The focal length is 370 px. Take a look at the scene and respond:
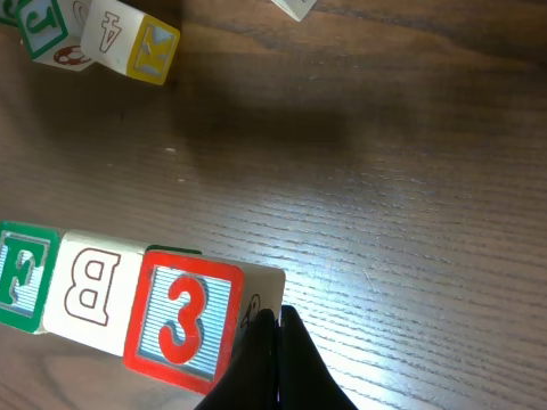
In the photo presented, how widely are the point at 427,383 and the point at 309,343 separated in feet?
0.431

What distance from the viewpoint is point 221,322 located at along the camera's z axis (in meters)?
0.083

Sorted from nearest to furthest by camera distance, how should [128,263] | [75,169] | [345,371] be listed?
[128,263] < [345,371] < [75,169]

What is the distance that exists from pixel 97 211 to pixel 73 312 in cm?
14.0

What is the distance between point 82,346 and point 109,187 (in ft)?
0.373

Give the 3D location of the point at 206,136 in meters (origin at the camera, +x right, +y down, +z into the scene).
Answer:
(-0.035, -0.036, 0.193)

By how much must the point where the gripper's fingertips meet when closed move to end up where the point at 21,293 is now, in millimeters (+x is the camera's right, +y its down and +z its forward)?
(-73, -8, 12)

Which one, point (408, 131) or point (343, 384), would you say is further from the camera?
point (343, 384)

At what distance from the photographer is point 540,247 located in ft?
0.492

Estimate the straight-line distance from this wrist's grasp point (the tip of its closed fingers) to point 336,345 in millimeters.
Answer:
103

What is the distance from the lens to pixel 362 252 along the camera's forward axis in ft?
0.573

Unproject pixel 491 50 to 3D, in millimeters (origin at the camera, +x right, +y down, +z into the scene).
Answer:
(86, -61, 146)

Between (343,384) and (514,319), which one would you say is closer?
(514,319)

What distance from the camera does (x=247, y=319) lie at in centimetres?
8.7

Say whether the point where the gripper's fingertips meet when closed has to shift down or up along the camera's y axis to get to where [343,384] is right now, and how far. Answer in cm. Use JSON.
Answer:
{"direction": "down", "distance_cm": 5.6}

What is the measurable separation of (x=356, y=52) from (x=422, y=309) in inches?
4.68

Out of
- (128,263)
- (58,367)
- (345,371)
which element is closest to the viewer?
(128,263)

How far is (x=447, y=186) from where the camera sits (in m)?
0.158

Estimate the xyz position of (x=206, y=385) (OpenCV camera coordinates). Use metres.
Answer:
(-0.015, 0.041, 0.083)

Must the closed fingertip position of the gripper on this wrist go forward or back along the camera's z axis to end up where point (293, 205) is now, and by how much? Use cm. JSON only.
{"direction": "forward", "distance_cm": 8.8}

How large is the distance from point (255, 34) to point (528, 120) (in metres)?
0.123

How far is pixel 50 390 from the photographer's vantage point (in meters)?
0.263

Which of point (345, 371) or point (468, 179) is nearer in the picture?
point (468, 179)

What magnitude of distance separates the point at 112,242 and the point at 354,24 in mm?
135

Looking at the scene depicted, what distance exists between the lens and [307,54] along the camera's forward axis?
0.170 metres

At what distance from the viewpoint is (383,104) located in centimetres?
16.2

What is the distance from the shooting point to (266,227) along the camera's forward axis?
0.189 meters
